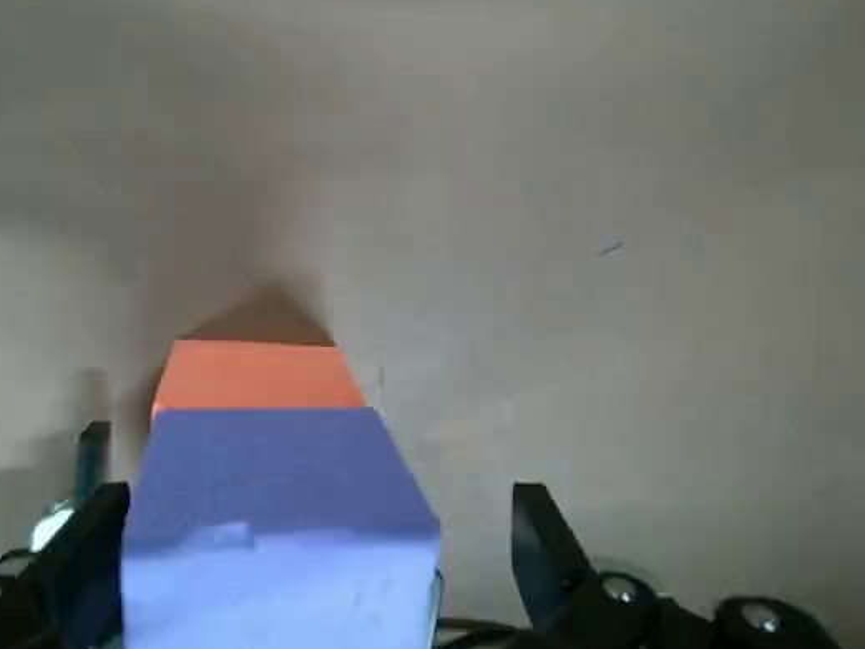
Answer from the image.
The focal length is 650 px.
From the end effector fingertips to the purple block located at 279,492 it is 40mm.
